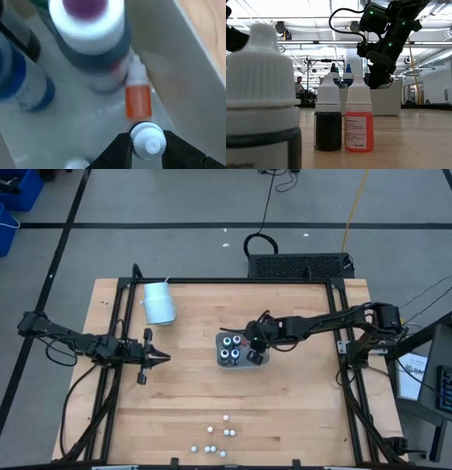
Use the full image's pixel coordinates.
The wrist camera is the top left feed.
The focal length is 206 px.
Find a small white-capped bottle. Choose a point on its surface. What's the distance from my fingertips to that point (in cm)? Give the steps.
Where the fingertips would meet: at (145, 138), depth ≈ 10.9 cm
Small white-capped bottle: at (148, 141), depth ≈ 8.5 cm
Forward = object depth − fingertip depth = 8.5 − 10.9 = -2.4 cm
Right of the fingertips ≈ -0.1 cm
Down from the fingertips ≈ -0.3 cm
Distance = √(forward² + right² + down²) = √((-2.4)² + (-0.1)² + (-0.3)²) = 2.4 cm
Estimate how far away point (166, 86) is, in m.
0.147
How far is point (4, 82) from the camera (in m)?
0.093
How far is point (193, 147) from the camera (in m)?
0.084
